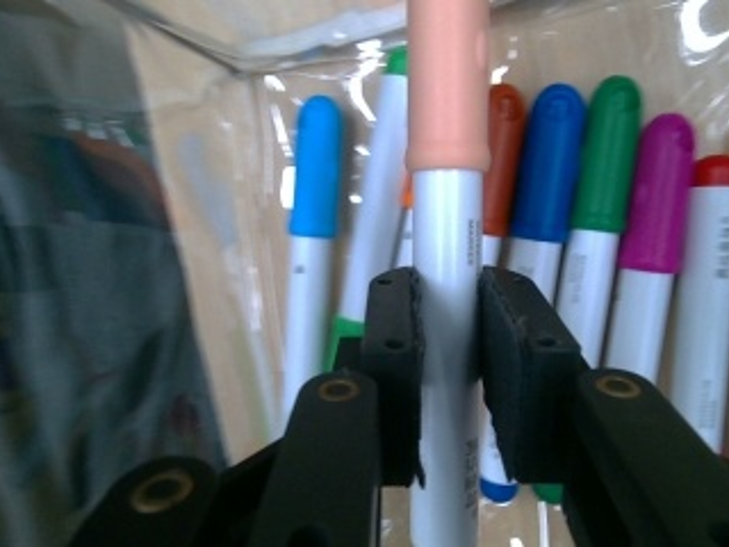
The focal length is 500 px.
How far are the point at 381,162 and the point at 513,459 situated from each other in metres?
0.11

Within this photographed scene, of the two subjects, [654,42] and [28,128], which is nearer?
[654,42]

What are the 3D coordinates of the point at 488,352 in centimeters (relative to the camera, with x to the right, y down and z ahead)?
(2.5, 1.6, 9.8)

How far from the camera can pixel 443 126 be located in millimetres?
96

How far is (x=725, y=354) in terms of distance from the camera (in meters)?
0.14

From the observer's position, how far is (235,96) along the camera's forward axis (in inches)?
7.35

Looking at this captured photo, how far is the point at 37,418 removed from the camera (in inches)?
8.52

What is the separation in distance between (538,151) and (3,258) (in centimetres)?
22.1

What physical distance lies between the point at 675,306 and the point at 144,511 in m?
0.15

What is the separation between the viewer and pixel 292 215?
17.0 centimetres

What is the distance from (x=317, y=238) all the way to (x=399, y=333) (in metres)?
0.09

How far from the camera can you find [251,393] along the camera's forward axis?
197mm

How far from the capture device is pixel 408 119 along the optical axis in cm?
10.4

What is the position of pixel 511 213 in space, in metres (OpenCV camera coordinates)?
(0.047, -0.019, 0.153)

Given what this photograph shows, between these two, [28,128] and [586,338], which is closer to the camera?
[586,338]

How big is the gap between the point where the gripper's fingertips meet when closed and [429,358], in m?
0.01

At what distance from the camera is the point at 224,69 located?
0.19 metres

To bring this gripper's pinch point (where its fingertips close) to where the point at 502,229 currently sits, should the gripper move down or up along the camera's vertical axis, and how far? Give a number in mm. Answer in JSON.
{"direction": "up", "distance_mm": 20}

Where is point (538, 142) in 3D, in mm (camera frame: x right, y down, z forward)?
(52, -39, 144)

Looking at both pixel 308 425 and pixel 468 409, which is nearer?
pixel 308 425

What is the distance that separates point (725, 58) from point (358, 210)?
125 millimetres

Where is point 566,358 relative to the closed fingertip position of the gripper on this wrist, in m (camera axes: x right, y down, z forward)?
(0.014, 0.007, -0.036)

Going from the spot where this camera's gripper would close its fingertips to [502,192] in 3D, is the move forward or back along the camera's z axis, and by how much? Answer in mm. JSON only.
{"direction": "forward", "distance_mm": 39}

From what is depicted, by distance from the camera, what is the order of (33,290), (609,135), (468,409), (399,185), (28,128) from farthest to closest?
(28,128) → (33,290) → (399,185) → (609,135) → (468,409)

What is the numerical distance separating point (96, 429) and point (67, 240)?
85mm

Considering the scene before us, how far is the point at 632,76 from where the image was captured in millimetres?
150

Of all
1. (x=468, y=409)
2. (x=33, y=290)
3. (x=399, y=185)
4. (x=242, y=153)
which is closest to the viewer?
(x=468, y=409)
